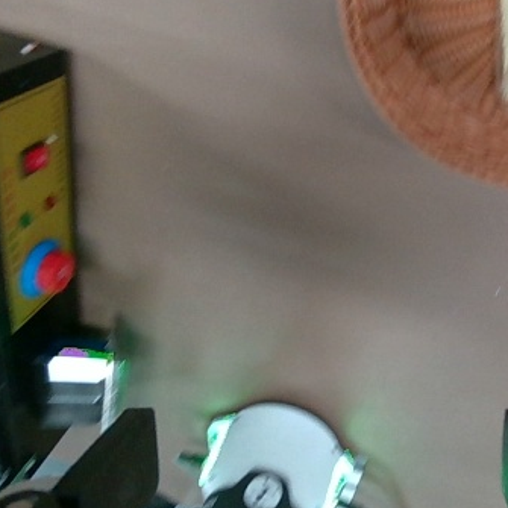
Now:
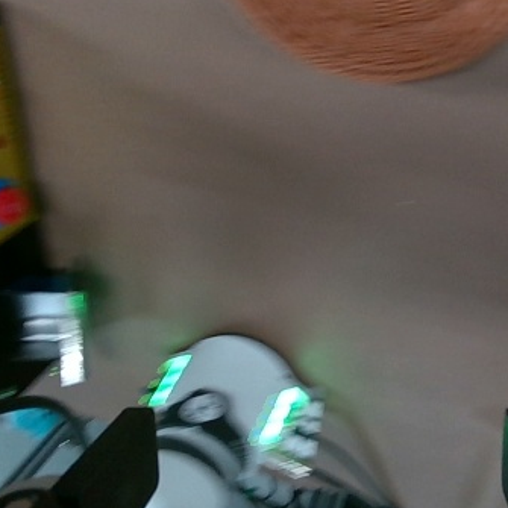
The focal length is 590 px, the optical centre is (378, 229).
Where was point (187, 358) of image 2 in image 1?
[229, 425]
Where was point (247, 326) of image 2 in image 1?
[295, 394]
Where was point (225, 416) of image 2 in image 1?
[284, 501]
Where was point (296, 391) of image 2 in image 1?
[343, 463]
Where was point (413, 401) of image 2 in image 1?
[464, 475]
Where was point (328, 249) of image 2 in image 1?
[403, 329]
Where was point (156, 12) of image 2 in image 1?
[255, 80]
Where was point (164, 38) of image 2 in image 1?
[259, 107]
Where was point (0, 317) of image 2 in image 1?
[32, 385]
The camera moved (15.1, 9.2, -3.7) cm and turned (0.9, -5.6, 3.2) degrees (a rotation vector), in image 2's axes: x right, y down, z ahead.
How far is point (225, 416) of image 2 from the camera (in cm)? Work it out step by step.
In image 1: (284, 501)
Lens distortion: small
With the camera's turn undone = (284, 501) rotated by (-0.9, 5.6, -3.2) degrees = (357, 513)
Parallax in x = 357 - 225 = 132 px
Pixels from centre = 357 - 378 = -21 px
Depth = (focal length * move right - pixels from centre * move ahead) / parallax = (590 * 15.1 - (-21) * (-3.7)) / 132 = (8909 - 77.7) / 132 = 8831.3 / 132 = 66.9 cm
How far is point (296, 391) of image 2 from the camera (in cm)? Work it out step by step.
In image 1: (343, 463)
Lens distortion: small
With the camera's turn undone = (343, 463) rotated by (-0.9, 5.6, -3.2) degrees = (414, 474)
Parallax in x = 414 - 296 = 118 px
Pixels from centre = 414 - 378 = 36 px
Depth = (focal length * move right - pixels from centre * move ahead) / parallax = (590 * 15.1 - 36 * (-3.7)) / 118 = (8909 - (-133.2)) / 118 = 9042.2 / 118 = 76.6 cm
